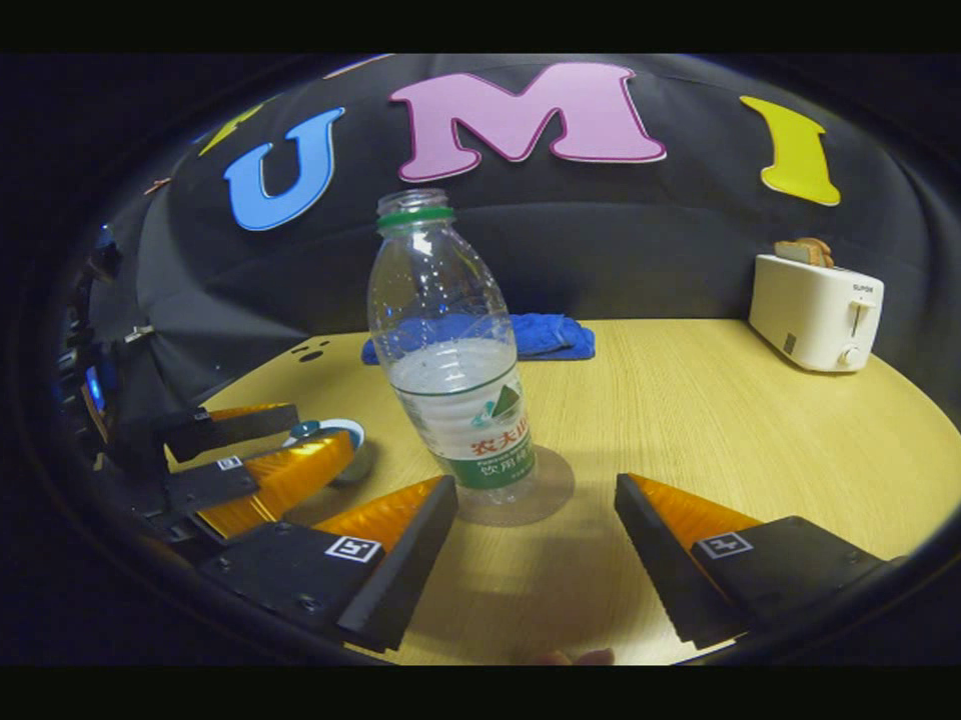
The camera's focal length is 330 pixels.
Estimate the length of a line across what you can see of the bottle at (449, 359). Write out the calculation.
Actual size ≈ 6.6 cm
Edges: (388, 376), (514, 342)
Apparent size = √((514 − 388)² + (376 − 342)²) = 131 px
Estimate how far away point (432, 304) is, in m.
0.14
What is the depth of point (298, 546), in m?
0.07
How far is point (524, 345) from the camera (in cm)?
45.5
